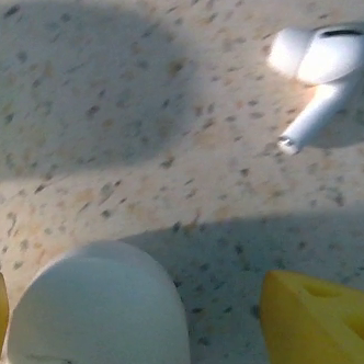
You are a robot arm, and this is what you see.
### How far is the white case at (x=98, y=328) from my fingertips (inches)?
0.4

